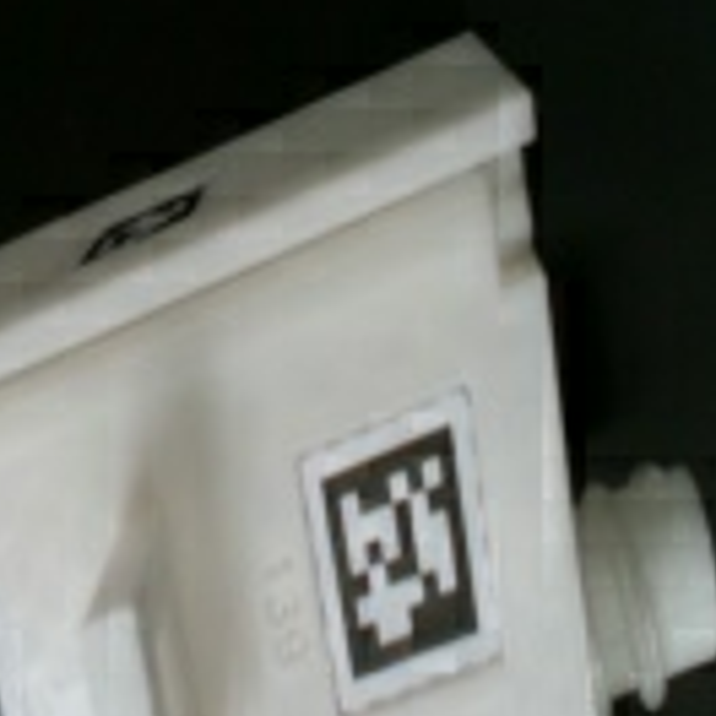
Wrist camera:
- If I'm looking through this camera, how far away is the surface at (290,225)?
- 12.2 centimeters
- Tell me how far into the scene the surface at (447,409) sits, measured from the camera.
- 12.6 centimeters
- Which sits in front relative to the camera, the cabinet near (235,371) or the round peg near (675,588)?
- the cabinet
